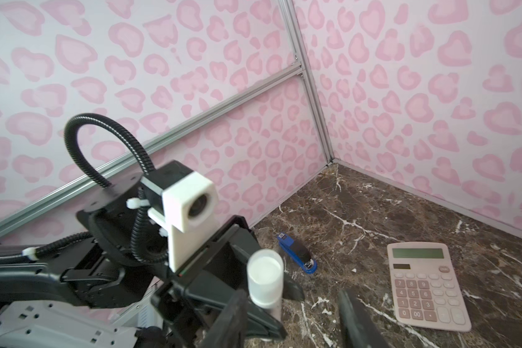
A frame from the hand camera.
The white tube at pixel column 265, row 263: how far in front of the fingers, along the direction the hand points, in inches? 1.7in forward.
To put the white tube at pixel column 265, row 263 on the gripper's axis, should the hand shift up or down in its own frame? Move the gripper down.
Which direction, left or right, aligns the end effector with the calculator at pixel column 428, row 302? Should be right.
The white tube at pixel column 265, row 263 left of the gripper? yes
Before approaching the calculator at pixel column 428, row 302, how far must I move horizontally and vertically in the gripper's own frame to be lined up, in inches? Shift 10.5in right and 12.4in down.
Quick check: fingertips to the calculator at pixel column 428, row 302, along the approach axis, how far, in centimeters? That'd be 17.9cm.
